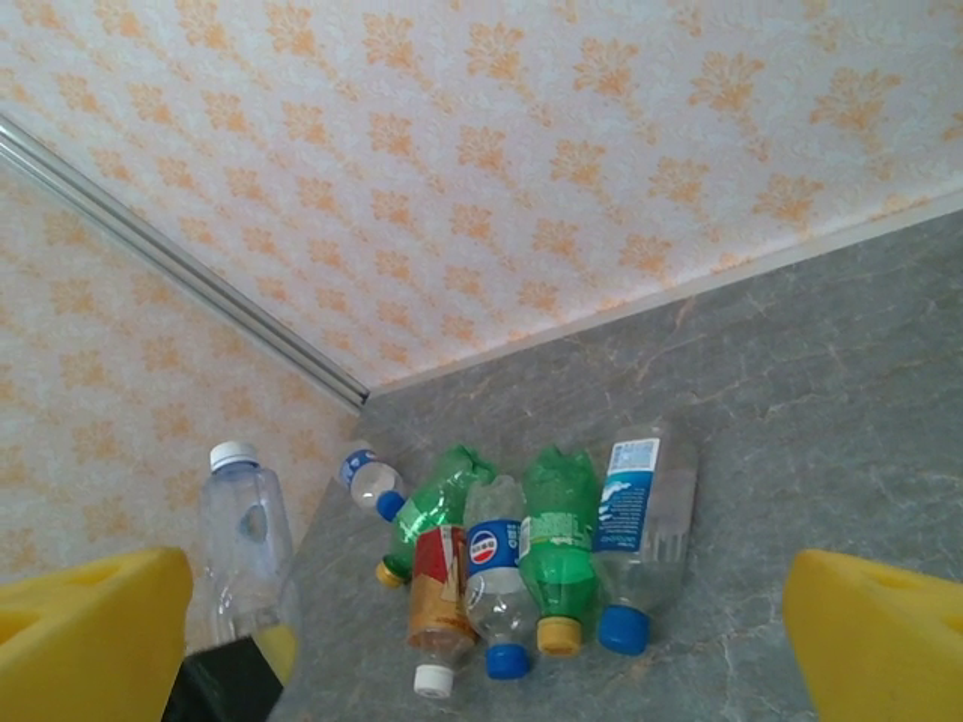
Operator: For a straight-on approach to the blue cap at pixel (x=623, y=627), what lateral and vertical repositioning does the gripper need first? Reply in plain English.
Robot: 0.086 meters to the right and 0.246 meters down, then it's aligned.
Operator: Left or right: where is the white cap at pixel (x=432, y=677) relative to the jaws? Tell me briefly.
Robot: For the white cap at pixel (x=432, y=677), it's left.
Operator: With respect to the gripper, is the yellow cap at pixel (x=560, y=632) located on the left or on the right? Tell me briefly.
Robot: I'm going with right.
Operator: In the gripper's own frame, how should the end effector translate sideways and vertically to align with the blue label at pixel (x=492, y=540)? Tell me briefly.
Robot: Go 0.004 meters to the right and 0.270 meters down.
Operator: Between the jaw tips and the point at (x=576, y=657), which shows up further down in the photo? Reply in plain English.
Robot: In the photo, the point at (x=576, y=657) appears further down.
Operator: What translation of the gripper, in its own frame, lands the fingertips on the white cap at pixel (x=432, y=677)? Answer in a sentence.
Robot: You'd move 0.043 meters to the left, 0.351 meters down and 0.230 meters forward.
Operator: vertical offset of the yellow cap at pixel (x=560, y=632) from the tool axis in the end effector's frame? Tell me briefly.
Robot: You need 0.272 meters down.
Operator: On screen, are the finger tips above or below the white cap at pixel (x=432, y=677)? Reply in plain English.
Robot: The finger tips appear above the white cap at pixel (x=432, y=677) in the picture.
